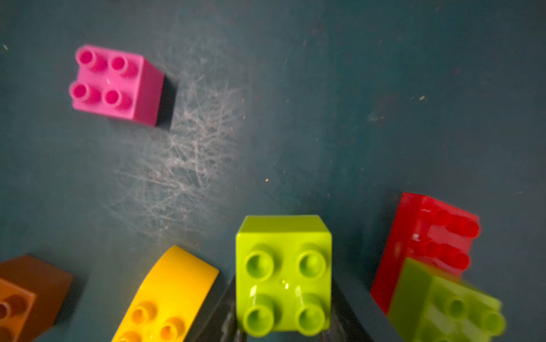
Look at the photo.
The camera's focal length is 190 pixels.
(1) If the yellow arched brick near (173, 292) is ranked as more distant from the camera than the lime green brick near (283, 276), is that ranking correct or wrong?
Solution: Correct.
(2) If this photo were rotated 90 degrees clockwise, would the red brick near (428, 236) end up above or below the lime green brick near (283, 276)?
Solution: Below.
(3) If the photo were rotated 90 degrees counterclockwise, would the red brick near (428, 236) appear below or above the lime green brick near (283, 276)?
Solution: Above.
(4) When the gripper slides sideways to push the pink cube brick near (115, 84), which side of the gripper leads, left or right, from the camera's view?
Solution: Left.
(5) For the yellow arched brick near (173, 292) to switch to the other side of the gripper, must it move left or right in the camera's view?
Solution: Right.
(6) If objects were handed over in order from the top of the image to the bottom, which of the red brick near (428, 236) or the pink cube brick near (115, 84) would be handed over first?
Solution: The pink cube brick.
